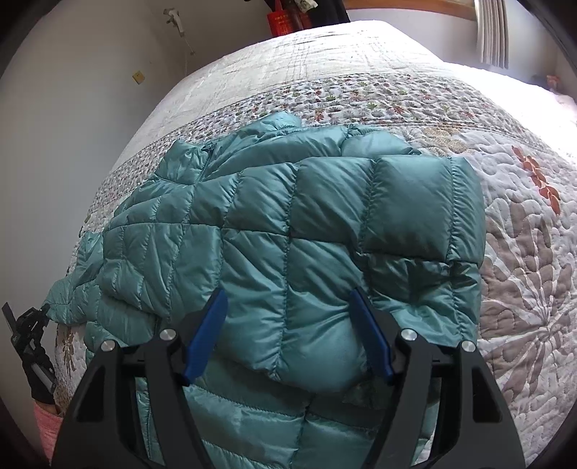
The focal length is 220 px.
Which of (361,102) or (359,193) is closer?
(359,193)

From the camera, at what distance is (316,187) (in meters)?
0.148

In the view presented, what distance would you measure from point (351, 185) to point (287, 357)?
11.7 centimetres

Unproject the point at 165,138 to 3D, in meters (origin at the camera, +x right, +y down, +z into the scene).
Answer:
(-0.296, -0.236, 0.424)

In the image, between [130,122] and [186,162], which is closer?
[186,162]

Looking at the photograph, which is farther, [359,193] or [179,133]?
[179,133]

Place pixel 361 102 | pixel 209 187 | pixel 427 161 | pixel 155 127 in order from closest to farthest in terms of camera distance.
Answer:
1. pixel 427 161
2. pixel 209 187
3. pixel 361 102
4. pixel 155 127

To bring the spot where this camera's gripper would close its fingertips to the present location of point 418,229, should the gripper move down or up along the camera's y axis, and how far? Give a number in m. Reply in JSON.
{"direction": "up", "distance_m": 0.041}

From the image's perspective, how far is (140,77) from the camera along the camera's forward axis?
1012 millimetres

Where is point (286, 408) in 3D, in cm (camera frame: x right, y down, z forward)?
(-0.2, 11.2, 11.3)

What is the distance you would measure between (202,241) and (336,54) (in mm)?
495

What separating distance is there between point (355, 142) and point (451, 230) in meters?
0.107

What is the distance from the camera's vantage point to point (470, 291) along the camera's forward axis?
0.092 meters

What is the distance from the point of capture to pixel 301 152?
7.17 inches

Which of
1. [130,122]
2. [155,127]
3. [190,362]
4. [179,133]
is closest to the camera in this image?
[190,362]

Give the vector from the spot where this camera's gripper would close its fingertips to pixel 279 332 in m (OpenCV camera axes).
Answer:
(-0.008, 0.023, 0.001)

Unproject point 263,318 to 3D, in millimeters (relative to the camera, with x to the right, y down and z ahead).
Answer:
(-17, 52, 135)

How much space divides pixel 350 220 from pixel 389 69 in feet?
1.147

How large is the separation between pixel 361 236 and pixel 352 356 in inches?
2.86

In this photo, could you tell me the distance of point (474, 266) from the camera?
0.096 meters

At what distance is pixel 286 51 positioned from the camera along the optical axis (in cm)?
47.3

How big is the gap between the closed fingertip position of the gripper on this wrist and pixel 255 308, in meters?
0.027

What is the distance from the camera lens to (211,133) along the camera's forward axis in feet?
1.083

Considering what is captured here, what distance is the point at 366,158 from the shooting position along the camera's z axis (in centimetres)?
14.5

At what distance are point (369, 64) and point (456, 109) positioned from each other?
0.657ft

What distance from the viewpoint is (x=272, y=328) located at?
0.432ft

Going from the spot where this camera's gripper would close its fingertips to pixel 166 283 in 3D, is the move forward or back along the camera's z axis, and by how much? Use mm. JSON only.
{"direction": "forward", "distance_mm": 45}
